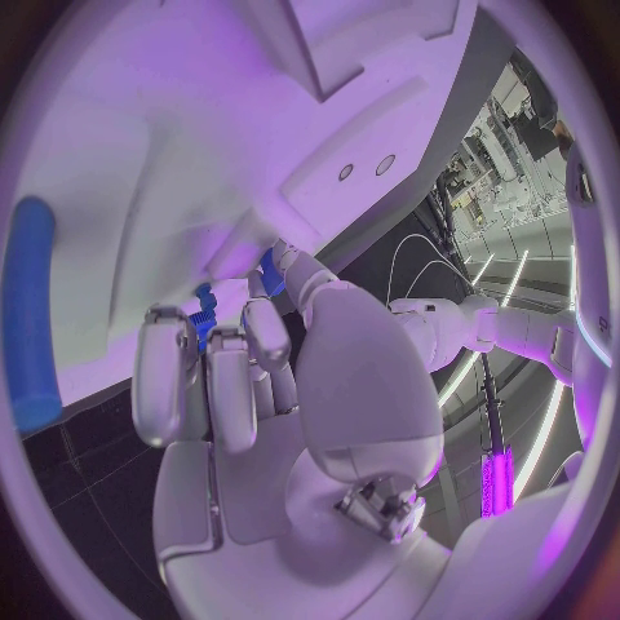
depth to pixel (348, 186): 122mm
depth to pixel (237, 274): 130mm
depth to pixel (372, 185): 143mm
